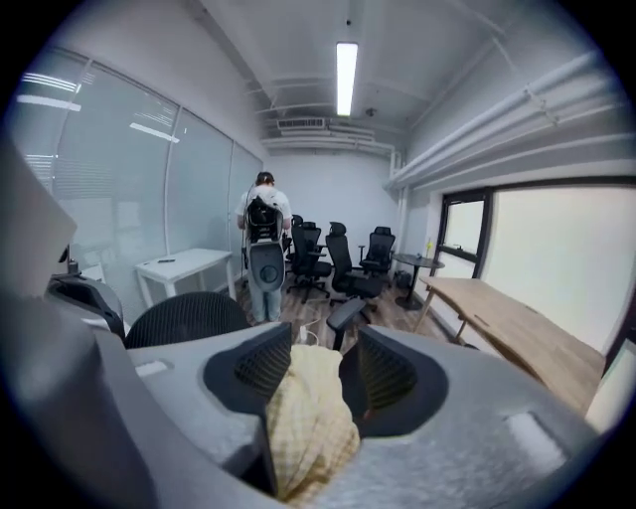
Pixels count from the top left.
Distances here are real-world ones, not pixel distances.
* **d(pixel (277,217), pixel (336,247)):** 3 ft
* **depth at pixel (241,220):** 5 ft
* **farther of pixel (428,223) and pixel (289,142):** pixel (289,142)
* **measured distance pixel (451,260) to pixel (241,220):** 10 ft
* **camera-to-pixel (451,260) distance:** 7 ft
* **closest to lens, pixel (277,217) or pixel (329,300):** pixel (277,217)
